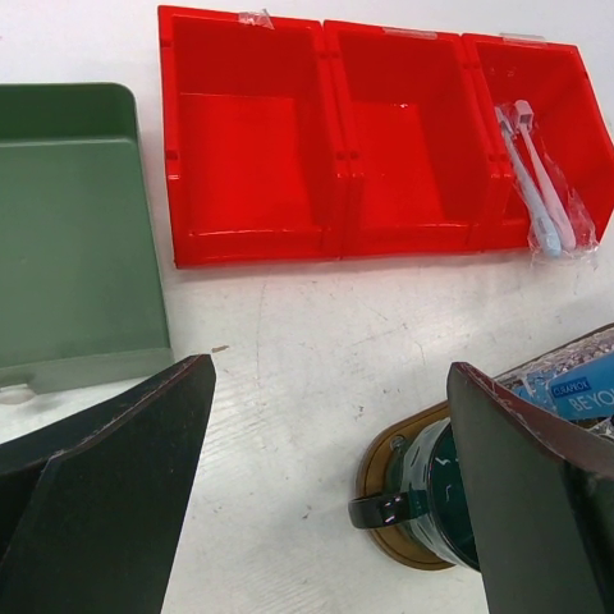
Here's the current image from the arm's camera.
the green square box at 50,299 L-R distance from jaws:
left: 20 centimetres
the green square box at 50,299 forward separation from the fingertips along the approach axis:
14 centimetres
